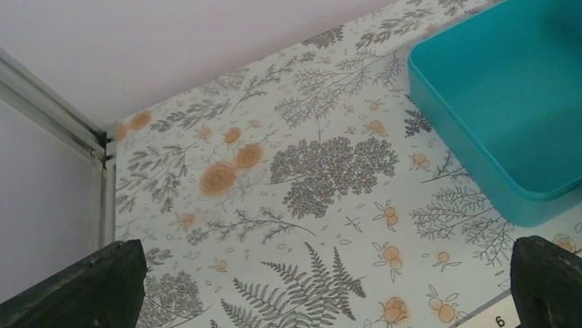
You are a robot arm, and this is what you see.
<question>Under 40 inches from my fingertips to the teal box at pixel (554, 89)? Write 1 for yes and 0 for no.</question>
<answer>1</answer>
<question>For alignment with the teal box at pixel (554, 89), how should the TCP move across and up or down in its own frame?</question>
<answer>8.8 inches to the right; 2.4 inches down</answer>
